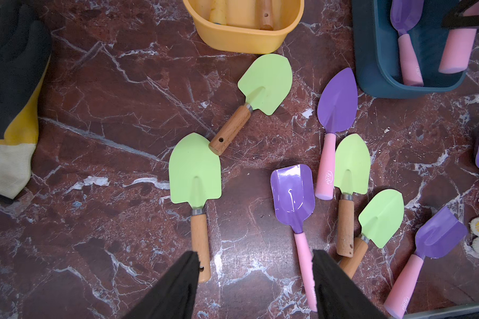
After the wrist spins the camera 360 degrees about its viewing axis, where does the purple-bladed shovel located at <338, 105> appear, right or left? Format: JSON
Answer: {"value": "right"}
Suppose the light-green pointed-blade shovel located at <194, 164> and the purple-bladed shovel located at <338, 105> swapped positions. From the camera's view, which side of the light-green pointed-blade shovel located at <194, 164> would the purple-bladed shovel located at <338, 105> sit on, right or left? Format: JSON
Answer: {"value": "left"}
Would the purple-bladed shovel located at <338, 105> have a bigger row number than the light-green pointed-blade shovel located at <194, 164> in an image array where row 0 is the top? Format: JSON
Answer: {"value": "no"}
